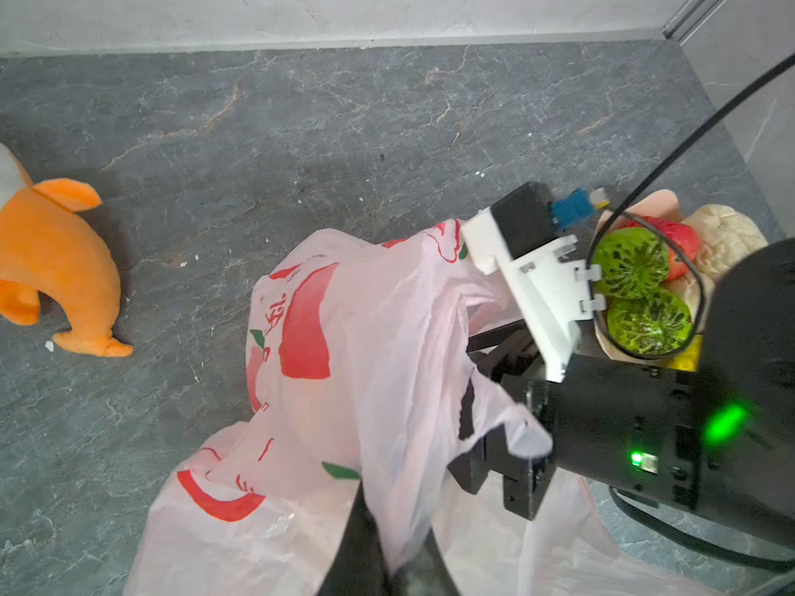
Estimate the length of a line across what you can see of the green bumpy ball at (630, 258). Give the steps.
Real size ≈ 6.9 cm
Opposite edges: (628, 228), (633, 298)
Apparent size = √((633 - 628)² + (298 - 228)²) = 70 px
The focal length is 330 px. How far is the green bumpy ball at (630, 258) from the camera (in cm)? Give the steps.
Distance from the camera = focal length × real size / apparent size = 330 × 6.9 / 70 = 32.5 cm
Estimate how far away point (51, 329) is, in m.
0.316
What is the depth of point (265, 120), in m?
0.416
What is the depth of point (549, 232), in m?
0.164
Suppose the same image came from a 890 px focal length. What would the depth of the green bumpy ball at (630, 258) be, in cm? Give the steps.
Distance from the camera = focal length × real size / apparent size = 890 × 6.9 / 70 = 87.7 cm
